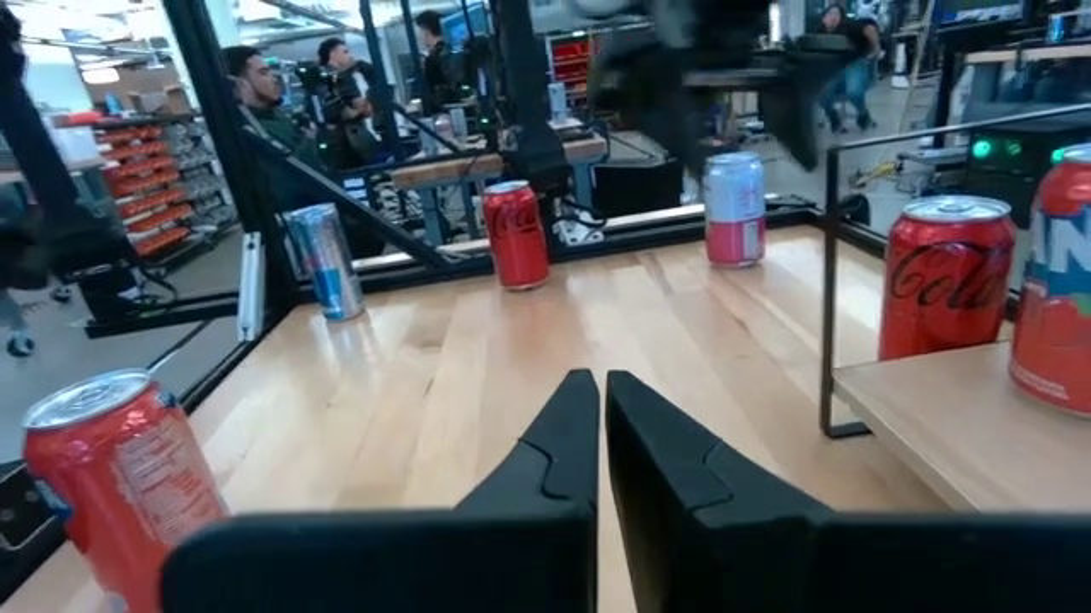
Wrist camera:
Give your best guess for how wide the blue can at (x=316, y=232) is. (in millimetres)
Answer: 54 mm
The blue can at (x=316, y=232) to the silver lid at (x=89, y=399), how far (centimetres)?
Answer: 40 cm
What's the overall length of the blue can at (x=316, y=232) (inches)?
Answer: 5 in
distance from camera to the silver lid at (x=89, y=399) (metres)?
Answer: 0.26 m
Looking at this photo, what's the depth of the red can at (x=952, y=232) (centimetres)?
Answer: 32 cm
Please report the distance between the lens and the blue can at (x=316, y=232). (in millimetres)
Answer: 640 mm
